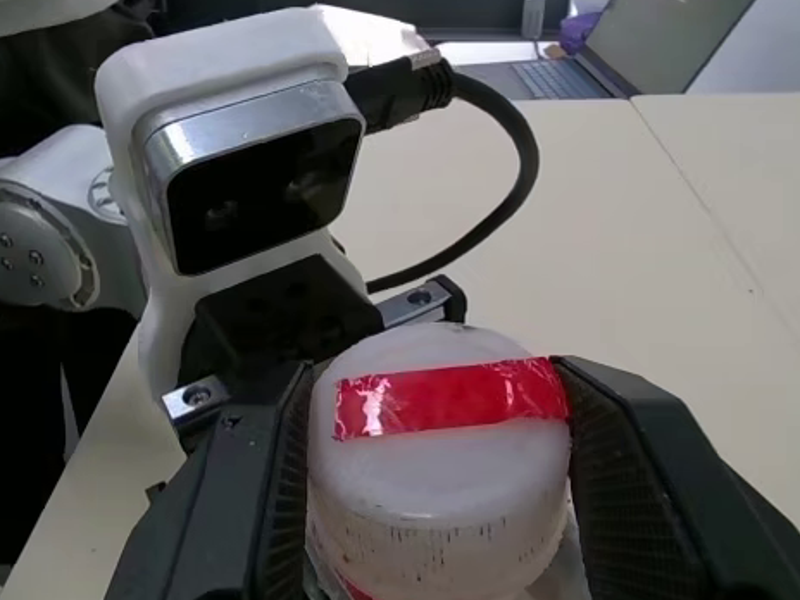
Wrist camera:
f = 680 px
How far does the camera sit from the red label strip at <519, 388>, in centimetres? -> 9.3 centimetres
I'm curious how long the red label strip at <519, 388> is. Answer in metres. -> 0.031 metres
